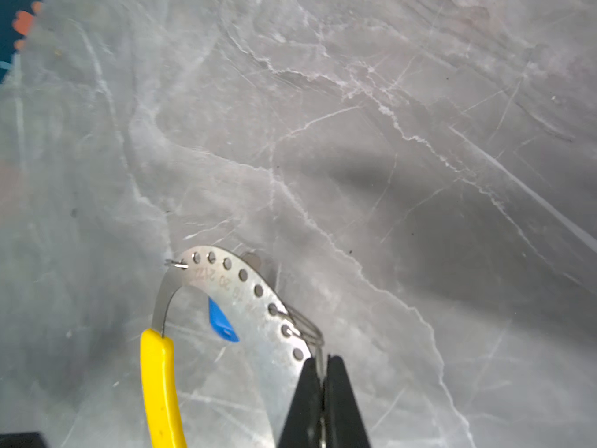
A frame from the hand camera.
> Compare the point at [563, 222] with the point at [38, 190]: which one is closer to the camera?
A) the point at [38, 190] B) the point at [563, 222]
B
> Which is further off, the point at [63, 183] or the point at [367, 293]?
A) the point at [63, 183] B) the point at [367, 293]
A
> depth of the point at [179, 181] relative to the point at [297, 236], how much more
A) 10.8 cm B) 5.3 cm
B
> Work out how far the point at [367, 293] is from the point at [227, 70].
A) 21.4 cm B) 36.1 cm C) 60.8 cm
A
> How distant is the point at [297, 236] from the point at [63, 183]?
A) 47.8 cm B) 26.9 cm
B
